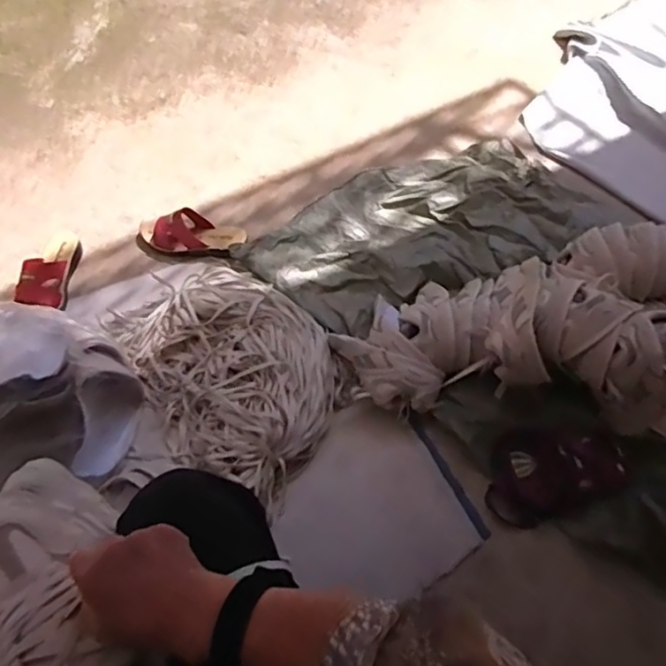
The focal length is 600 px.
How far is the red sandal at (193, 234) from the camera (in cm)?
121.3
